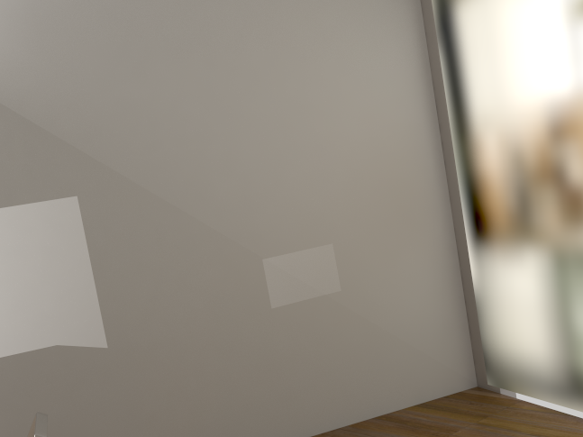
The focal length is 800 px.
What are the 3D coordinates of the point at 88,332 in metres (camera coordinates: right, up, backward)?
(-1.10, -0.62, -4.35)

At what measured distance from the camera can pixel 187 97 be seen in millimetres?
4576

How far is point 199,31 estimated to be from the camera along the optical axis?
4.61 metres

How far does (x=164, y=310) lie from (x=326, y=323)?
39.6 inches

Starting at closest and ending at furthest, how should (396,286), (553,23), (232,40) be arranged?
1. (553,23)
2. (232,40)
3. (396,286)

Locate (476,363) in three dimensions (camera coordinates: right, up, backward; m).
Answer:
(1.23, -0.96, -5.24)

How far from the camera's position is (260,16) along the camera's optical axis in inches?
187

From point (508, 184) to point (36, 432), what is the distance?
2978 mm

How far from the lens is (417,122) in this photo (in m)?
5.13

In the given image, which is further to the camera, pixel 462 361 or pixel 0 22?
pixel 462 361

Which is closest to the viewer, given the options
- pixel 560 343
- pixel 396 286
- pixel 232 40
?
pixel 560 343

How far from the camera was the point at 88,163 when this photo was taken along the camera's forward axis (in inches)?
172

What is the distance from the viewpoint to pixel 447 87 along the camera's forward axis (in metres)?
5.00

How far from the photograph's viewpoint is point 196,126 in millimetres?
4591

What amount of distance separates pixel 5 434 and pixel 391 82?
3036mm

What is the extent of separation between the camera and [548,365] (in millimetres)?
4508

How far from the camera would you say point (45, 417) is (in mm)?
2915

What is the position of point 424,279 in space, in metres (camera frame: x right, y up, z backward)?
(0.86, -0.40, -5.13)

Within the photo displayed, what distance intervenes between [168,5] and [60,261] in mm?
1542

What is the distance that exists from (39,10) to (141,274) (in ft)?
4.93

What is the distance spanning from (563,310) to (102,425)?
2.60 metres

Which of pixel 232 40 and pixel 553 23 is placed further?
pixel 232 40
